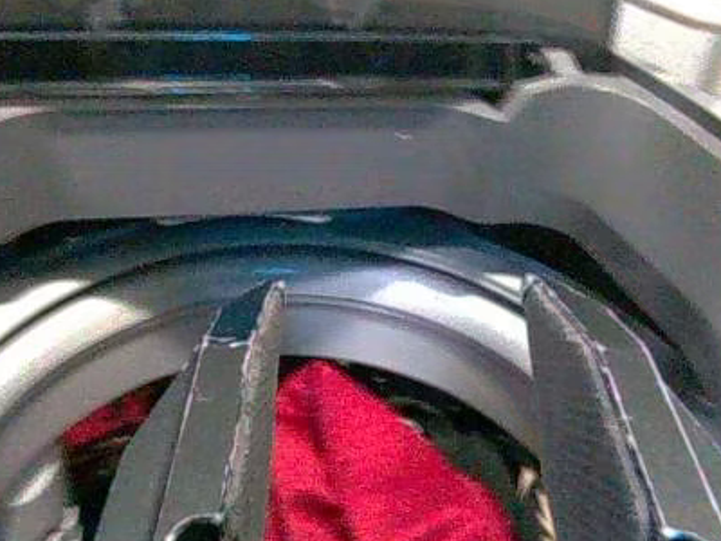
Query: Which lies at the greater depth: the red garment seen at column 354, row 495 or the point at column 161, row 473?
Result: red garment seen at column 354, row 495
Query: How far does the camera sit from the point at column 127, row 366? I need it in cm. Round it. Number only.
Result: 43
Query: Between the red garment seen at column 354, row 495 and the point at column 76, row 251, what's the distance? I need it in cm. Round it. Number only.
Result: 20
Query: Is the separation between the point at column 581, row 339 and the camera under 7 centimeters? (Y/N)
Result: N
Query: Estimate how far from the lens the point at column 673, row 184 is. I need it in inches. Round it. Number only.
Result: 13
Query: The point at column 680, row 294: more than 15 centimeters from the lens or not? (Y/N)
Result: Y
